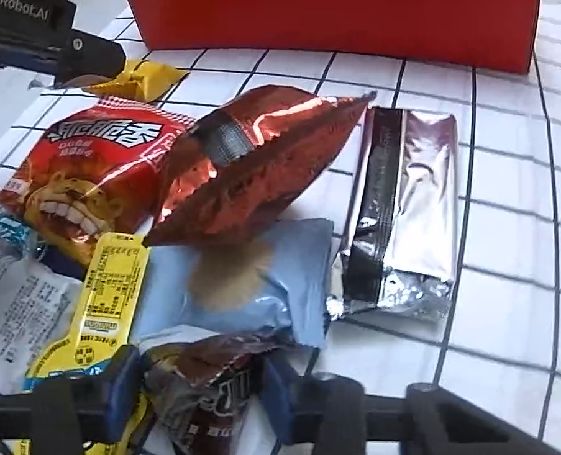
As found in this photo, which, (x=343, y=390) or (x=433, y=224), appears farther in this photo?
(x=433, y=224)

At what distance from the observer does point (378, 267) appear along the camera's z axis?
170 mm

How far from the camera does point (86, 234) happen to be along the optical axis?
0.628 ft

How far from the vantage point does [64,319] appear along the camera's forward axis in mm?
175

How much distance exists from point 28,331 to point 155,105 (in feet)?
0.552

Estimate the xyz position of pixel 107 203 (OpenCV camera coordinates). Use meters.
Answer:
(-0.078, -0.011, 0.200)

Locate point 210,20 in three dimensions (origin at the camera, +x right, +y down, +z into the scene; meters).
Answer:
(-0.044, -0.144, 0.297)

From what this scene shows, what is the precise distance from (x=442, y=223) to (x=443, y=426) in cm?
11.4

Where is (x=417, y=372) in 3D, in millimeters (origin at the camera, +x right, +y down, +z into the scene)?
(52, 52, 161)

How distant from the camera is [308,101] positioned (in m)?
0.155

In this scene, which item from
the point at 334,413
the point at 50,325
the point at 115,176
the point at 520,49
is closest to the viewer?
the point at 334,413

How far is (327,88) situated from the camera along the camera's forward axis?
0.271 metres

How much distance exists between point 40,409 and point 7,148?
0.271m

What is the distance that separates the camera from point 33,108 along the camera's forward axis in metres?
0.309

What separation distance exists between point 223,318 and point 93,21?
36.7cm

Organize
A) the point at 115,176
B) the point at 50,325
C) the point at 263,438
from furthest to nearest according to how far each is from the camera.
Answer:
the point at 115,176 > the point at 50,325 > the point at 263,438

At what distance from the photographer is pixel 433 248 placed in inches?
6.74

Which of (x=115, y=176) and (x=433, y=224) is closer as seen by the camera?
(x=433, y=224)

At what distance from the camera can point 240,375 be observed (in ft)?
0.414

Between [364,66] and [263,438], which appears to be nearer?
[263,438]

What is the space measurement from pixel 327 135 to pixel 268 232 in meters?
0.048

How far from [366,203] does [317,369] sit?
0.224 ft

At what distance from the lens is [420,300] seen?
16.5cm
